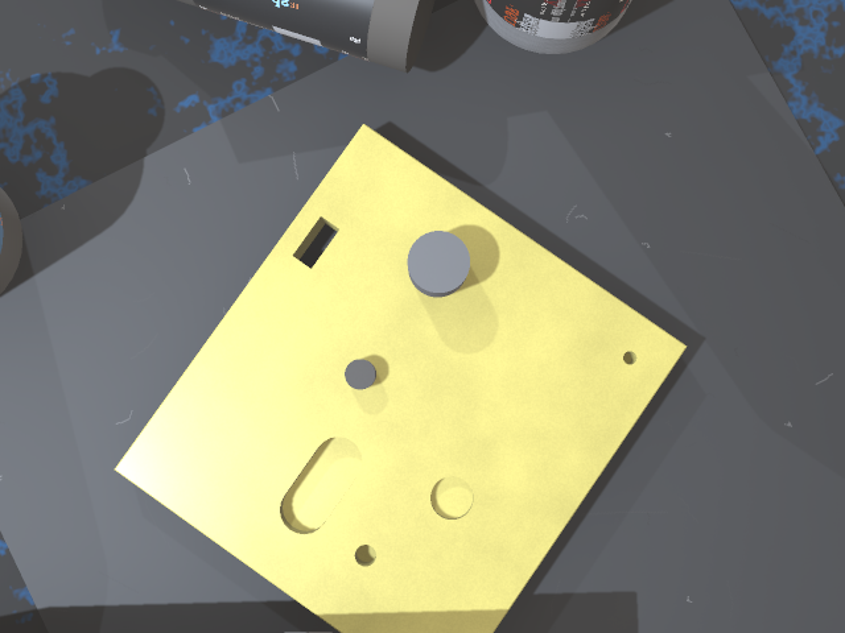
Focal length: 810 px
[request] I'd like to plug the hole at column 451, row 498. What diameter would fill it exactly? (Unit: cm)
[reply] 1.6
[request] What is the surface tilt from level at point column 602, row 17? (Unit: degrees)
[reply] 90
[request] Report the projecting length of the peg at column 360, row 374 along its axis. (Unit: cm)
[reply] 0.7
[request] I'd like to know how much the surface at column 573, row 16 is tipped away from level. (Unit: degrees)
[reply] 90
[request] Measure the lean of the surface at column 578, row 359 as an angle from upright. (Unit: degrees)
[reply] 90
